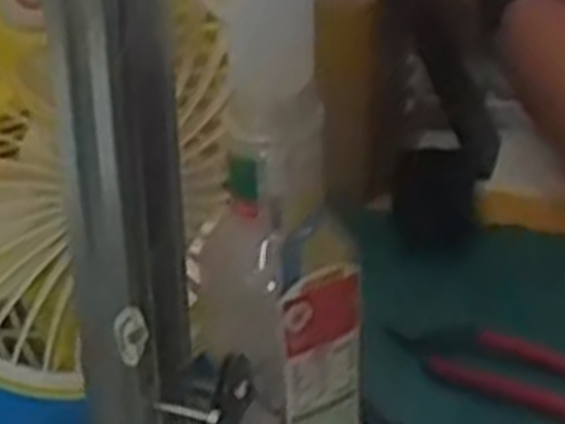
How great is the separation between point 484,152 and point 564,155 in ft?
0.19

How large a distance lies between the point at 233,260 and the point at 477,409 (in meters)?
0.19

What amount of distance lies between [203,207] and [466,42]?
1.407 feet

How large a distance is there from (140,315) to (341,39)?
44.6 cm

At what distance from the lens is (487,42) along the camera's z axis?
0.89 m

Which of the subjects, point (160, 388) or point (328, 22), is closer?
point (160, 388)

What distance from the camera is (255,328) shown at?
51.8cm

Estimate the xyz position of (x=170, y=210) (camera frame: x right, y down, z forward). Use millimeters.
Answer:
(-35, -1, 363)

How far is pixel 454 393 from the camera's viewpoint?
0.63m

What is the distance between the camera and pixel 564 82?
81.2 cm

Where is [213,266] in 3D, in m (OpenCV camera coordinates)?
(-0.031, 0.024, 0.519)

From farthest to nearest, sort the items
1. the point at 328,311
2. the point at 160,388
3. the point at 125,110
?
the point at 328,311 → the point at 160,388 → the point at 125,110

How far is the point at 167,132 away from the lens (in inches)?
13.75

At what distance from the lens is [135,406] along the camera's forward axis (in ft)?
1.20

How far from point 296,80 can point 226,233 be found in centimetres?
7.7

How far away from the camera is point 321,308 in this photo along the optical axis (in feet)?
1.64

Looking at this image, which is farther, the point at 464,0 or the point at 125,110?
the point at 464,0

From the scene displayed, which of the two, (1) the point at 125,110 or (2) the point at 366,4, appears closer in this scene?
(1) the point at 125,110

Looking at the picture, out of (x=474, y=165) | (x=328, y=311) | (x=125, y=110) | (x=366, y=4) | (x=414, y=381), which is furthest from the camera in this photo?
(x=474, y=165)

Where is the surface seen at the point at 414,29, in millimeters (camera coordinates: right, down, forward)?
(101, -140, 907)

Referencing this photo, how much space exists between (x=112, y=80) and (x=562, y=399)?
1.140ft

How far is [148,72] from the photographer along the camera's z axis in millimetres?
324

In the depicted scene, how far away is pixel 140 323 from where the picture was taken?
1.144 feet
